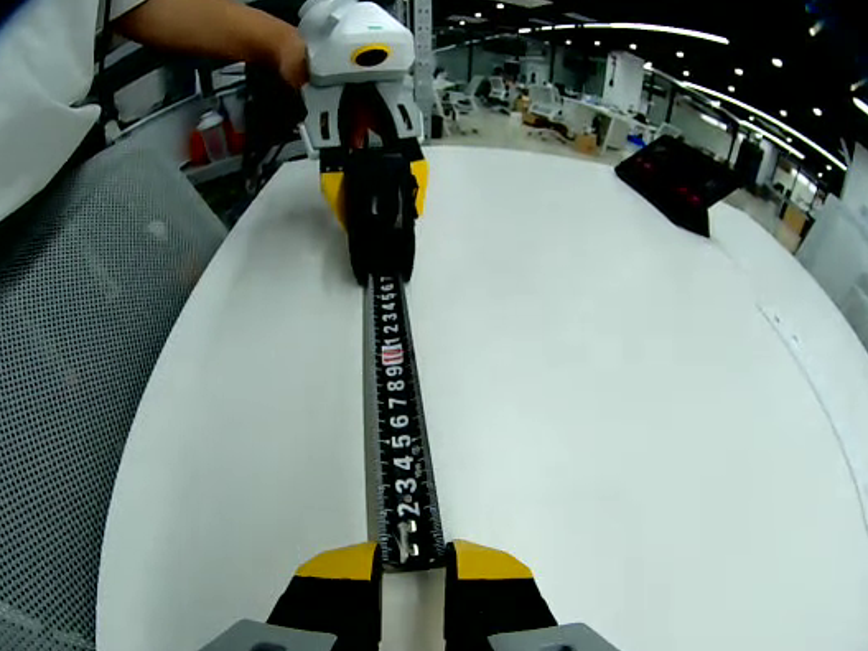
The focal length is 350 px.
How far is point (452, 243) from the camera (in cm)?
26.7
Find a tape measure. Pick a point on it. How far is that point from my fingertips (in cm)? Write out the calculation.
Where the fingertips would meet: at (424, 528), depth: about 12.5 cm
Tape measure: at (407, 528), depth: about 11.7 cm
Ahead = object depth - fingertip depth = 11.7 - 12.5 = -0.8 cm
Right of the fingertips: about -0.6 cm
Down from the fingertips: about -0.4 cm
Total distance = sqrt(ahead^2 + right^2 + down^2) = sqrt((-0.8)^2 + (-0.6)^2 + (-0.4)^2) = 1.1 cm
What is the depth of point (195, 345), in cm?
20.0
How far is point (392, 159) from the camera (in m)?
0.200
